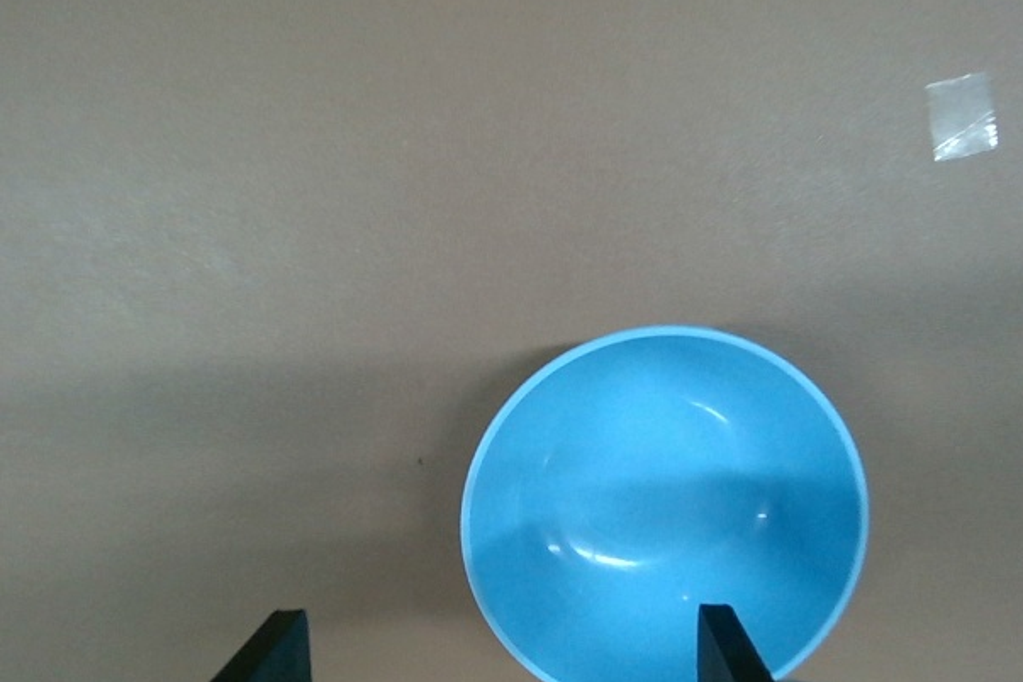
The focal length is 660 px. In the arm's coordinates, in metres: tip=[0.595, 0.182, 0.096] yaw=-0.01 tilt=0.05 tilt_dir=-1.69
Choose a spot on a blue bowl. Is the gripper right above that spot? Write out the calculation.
Blue bowl: pixel (669, 470)
Going straight down, the gripper lands at: (522, 502)
Offset right in the picture ~ 0.058 m
Offset up in the picture ~ 0.008 m
Picture right, in the arm's axes = (cos(yaw), sin(yaw)) = (cos(-0.01), sin(-0.01)) = (1.000, -0.010)
Picture up, in the arm's axes = (-sin(yaw), cos(yaw)) = (0.010, 1.000)
Move = offset right * picture right + offset up * picture up = 0.058 * (1.000, -0.010) + 0.008 * (0.010, 1.000) = (0.058, 0.007) m
New position = tip + move = (0.595, 0.182) + (0.058, 0.007) = (0.653, 0.189) m
Distance to move = sqrt(0.058**2 + 0.007**2) = 0.058 m
Lined up (within 0.02 m)? 0.058 >= 0.02, so no
